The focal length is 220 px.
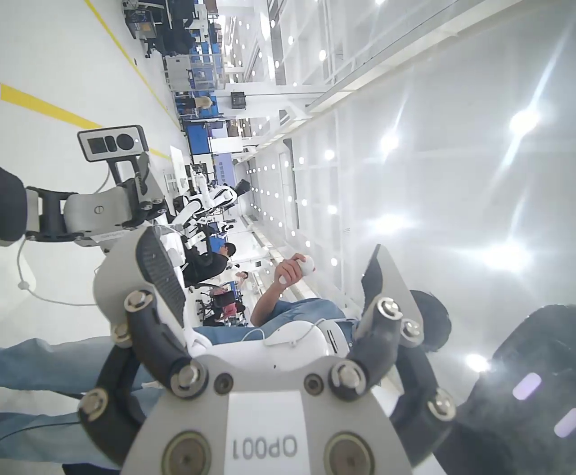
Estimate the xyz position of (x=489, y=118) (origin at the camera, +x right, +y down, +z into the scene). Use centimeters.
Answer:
(285.2, -151.7, 261.0)

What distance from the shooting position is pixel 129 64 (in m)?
3.24

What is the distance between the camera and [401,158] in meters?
3.94

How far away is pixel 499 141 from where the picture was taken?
8.370 feet

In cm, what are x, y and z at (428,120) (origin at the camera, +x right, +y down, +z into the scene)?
(253.0, -185.1, 338.3)

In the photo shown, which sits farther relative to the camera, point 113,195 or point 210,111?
point 210,111

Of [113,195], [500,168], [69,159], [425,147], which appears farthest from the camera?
[425,147]

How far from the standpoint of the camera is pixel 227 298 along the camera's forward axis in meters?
5.98

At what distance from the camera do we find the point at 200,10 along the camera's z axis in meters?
4.21

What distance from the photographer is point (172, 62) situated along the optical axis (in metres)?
5.84

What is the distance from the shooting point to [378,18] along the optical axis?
3551 mm

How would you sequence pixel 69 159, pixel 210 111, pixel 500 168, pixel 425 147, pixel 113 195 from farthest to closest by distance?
pixel 210 111 → pixel 425 147 → pixel 500 168 → pixel 69 159 → pixel 113 195

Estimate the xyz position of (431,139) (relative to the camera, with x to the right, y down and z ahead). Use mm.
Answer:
(2574, -1533, 3379)

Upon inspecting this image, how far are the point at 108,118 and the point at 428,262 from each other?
5232 millimetres

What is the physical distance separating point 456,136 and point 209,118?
6.84m

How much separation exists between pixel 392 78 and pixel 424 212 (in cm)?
260.8

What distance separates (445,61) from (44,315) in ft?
17.45

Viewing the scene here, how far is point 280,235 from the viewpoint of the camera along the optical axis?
877.1 centimetres

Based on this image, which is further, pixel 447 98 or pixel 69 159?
pixel 447 98

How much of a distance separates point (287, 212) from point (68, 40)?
7.41 metres

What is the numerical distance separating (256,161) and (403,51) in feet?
18.81

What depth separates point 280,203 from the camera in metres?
8.52

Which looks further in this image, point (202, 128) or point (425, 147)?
point (202, 128)
